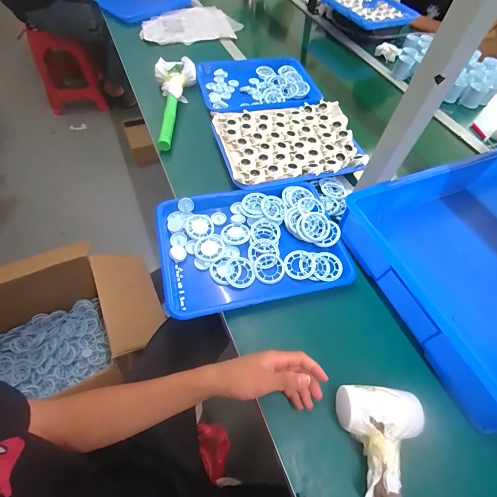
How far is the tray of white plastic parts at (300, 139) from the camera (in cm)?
69.9
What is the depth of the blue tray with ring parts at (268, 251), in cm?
55.3
